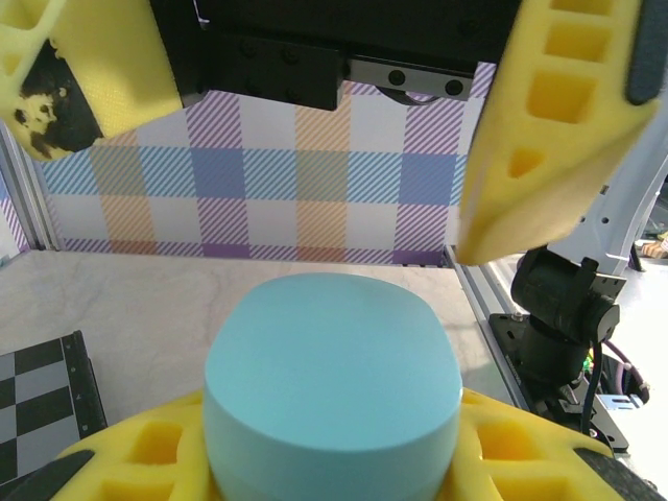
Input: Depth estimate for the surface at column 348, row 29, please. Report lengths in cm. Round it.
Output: Roughly 13 centimeters
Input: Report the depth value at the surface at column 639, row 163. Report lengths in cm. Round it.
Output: Roughly 33 centimeters
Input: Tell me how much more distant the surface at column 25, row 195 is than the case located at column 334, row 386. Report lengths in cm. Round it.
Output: Roughly 65 centimeters
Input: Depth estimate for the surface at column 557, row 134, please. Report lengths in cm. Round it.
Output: Roughly 7 centimeters
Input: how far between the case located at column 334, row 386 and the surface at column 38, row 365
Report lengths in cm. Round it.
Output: Roughly 45 centimeters
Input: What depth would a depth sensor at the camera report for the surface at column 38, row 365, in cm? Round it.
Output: Roughly 39 centimeters
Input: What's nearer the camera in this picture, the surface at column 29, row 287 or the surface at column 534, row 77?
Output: The surface at column 534, row 77
